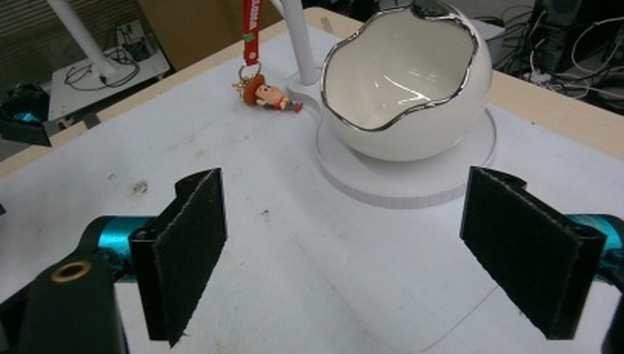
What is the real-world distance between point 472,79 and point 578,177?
128mm

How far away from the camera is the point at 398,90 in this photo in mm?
323

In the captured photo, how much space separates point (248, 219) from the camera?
0.30 m

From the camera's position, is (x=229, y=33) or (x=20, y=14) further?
(x=20, y=14)

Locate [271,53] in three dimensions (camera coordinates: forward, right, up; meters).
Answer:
(0.512, -0.063, 0.190)

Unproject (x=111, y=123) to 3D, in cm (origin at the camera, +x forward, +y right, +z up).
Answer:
(46.4, -28.2, 7.5)

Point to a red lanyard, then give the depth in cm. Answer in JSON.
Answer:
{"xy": [249, 20], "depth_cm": 33.7}

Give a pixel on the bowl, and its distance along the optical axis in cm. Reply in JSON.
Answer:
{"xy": [406, 90], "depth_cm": 32.1}

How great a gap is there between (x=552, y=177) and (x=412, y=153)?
0.388ft

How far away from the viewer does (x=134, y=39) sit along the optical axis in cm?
196.1

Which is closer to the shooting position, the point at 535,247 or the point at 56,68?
the point at 535,247

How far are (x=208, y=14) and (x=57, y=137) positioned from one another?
4.915 feet

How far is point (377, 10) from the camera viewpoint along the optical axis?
130.9 centimetres

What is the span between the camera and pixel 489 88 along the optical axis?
24.3 centimetres

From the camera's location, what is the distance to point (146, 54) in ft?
6.63

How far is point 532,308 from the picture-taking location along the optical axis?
7.7cm

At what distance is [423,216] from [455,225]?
0.03m

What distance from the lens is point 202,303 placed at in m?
0.26

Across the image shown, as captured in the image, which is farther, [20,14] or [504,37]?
[20,14]
